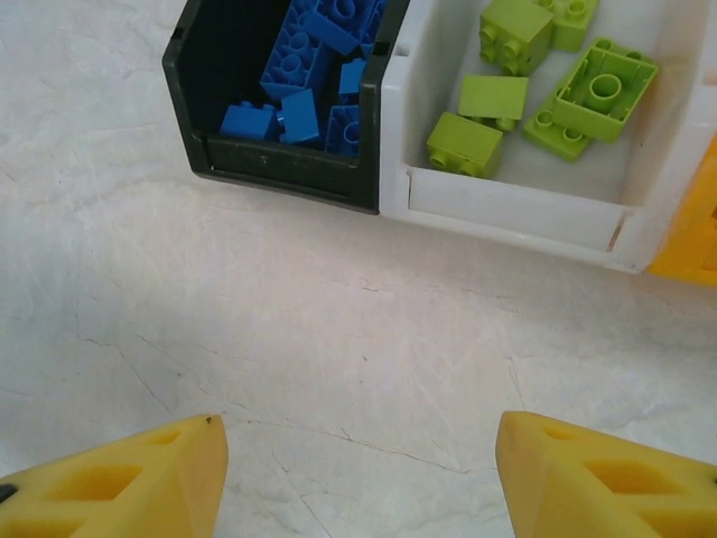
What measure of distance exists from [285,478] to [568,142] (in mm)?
228

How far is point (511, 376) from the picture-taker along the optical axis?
0.706 ft

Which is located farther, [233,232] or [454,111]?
[233,232]

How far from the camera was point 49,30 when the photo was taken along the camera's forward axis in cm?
38.6

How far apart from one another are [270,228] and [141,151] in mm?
129

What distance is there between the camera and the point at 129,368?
0.28 meters

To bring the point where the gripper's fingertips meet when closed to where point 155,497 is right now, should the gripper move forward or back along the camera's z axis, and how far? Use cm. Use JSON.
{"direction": "back", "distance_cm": 3.0}

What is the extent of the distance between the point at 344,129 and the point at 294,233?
2.69 inches

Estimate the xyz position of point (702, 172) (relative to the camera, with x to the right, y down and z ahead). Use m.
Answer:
(0.122, -0.034, 0.153)

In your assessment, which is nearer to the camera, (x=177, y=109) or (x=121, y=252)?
(x=177, y=109)

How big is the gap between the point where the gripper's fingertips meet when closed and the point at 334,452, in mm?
151

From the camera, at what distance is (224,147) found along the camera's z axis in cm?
24.6

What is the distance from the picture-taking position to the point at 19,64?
0.39 metres

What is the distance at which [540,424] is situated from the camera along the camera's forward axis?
82mm

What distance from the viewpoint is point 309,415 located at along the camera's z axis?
0.784 feet

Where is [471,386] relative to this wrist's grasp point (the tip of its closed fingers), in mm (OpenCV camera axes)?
(57, 23, 126)

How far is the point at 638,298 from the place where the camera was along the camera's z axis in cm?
20.7

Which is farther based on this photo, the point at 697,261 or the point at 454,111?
the point at 454,111

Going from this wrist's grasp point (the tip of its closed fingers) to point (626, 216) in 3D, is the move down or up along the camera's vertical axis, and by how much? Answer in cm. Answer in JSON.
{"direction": "up", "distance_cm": 5.6}

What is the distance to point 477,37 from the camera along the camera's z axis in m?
0.26

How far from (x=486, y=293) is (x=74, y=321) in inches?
10.72

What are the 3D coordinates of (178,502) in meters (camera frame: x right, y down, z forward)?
(-0.028, 0.037, 0.070)

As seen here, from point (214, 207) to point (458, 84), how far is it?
0.17m

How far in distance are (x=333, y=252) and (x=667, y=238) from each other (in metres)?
0.16

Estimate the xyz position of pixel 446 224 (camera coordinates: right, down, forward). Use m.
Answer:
(0.045, -0.022, 0.211)

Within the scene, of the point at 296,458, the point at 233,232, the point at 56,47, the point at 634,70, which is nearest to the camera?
the point at 634,70

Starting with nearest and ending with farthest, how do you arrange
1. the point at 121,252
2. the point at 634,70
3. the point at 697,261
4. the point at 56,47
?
the point at 697,261, the point at 634,70, the point at 121,252, the point at 56,47
